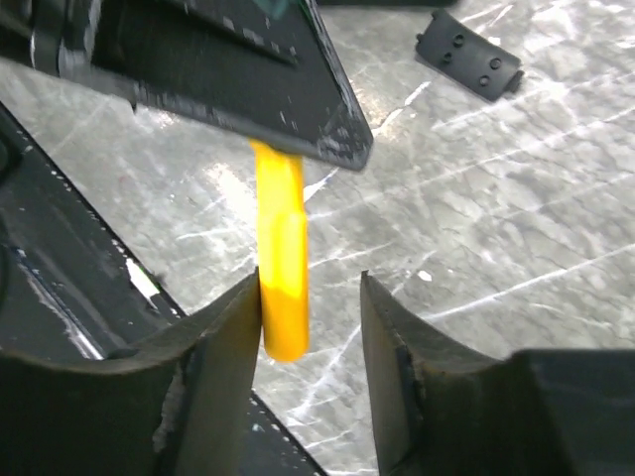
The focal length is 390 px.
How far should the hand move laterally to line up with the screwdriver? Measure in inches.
Left by 0.3 inches
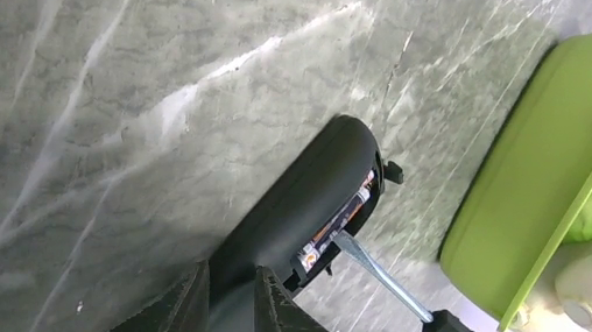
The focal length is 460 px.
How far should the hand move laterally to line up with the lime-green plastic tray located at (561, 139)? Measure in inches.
Right by 9.3 inches
